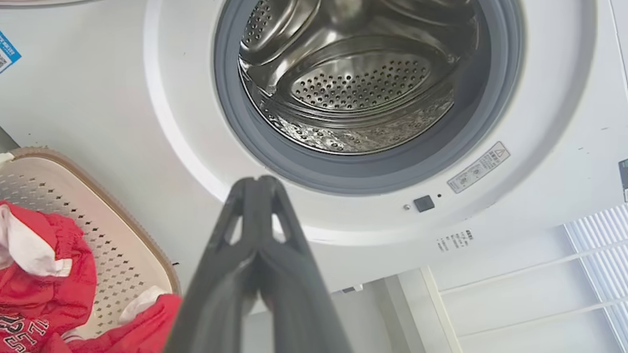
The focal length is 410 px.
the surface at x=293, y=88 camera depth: 895 mm
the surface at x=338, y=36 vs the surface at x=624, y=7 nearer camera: The surface at x=624, y=7
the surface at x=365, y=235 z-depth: 608 mm
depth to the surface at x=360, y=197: 581 mm
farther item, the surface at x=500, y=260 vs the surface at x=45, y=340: The surface at x=500, y=260
